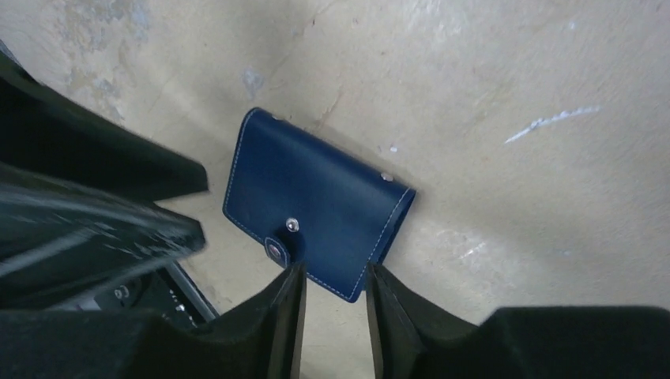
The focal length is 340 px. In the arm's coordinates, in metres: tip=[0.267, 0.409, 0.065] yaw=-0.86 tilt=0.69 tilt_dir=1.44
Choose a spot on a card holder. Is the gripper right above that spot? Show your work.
Card holder: at (313, 203)
Where the gripper would land: (371, 246)
Offset right in the picture ≈ -0.035 m
Offset up in the picture ≈ 0.019 m
Picture right, in the arm's axes = (cos(yaw), sin(yaw)) = (cos(-0.86), sin(-0.86)) = (0.652, -0.758)
Picture up, in the arm's axes = (-sin(yaw), cos(yaw)) = (0.758, 0.652)
Move = offset right × picture right + offset up × picture up = -0.035 × (0.652, -0.758) + 0.019 × (0.758, 0.652) = (-0.008, 0.039) m
New position = tip + move = (0.267, 0.409) + (-0.008, 0.039) = (0.259, 0.448) m
Distance to move = √((-0.008)² + 0.039²) = 0.040 m
Lined up (within 0.02 m)? 0.040 ≥ 0.02, so no
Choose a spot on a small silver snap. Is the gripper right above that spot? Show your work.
Small silver snap: at (291, 223)
Where the gripper would land: (371, 246)
Offset right in the picture ≈ -0.049 m
Offset up in the picture ≈ 0.006 m
Picture right, in the arm's axes = (cos(yaw), sin(yaw)) = (cos(-0.86), sin(-0.86)) = (0.652, -0.758)
Picture up, in the arm's axes = (-sin(yaw), cos(yaw)) = (0.758, 0.652)
Move = offset right × picture right + offset up × picture up = -0.049 × (0.652, -0.758) + 0.006 × (0.758, 0.652) = (-0.027, 0.041) m
New position = tip + move = (0.267, 0.409) + (-0.027, 0.041) = (0.240, 0.450) m
Distance to move = √((-0.027)² + 0.041²) = 0.049 m
Lined up (within 0.02 m)? 0.049 ≥ 0.02, so no
